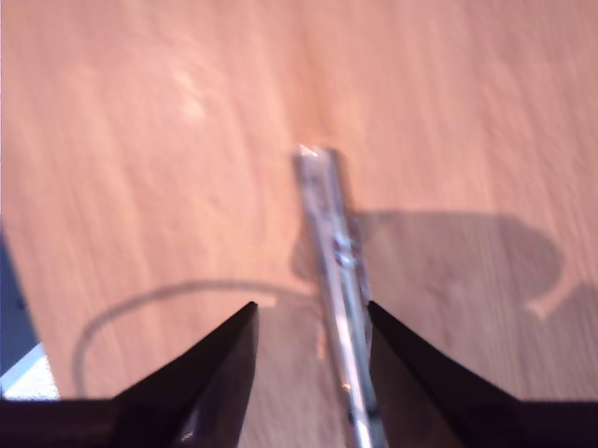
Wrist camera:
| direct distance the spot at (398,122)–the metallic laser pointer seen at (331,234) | 4.6 centimeters |
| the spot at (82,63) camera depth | 14.4 centimeters |
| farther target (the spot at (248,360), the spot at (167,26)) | the spot at (167,26) |
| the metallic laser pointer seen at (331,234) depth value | 15.3 centimeters |
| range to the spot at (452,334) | 16.1 centimeters |
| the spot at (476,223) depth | 15.5 centimeters |
